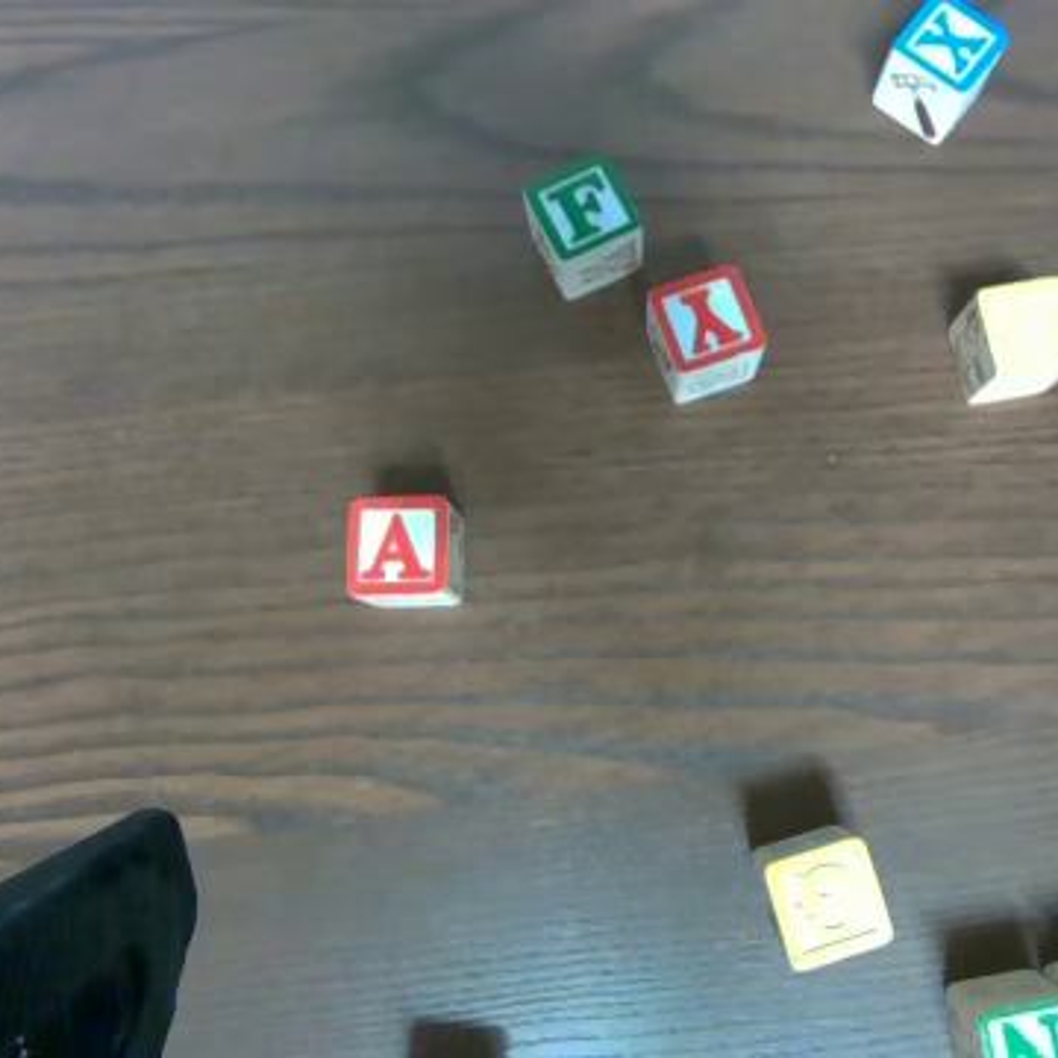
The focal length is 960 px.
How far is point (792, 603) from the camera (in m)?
0.32
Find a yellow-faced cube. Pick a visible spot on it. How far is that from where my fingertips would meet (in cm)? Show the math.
Where the fingertips would meet: at (634, 868), depth ≈ 9.5 cm
Yellow-faced cube: at (824, 900), depth ≈ 26.8 cm
Ahead = object depth − fingertip depth = 26.8 − 9.5 = 17.3 cm
Right of the fingertips ≈ 5.2 cm
Down from the fingertips ≈ 7.1 cm
Distance = √(ahead² + right² + down²) = √(17.3² + 5.2² + 7.1²) = 19.4 cm
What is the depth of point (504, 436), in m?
0.32
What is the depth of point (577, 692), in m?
0.31
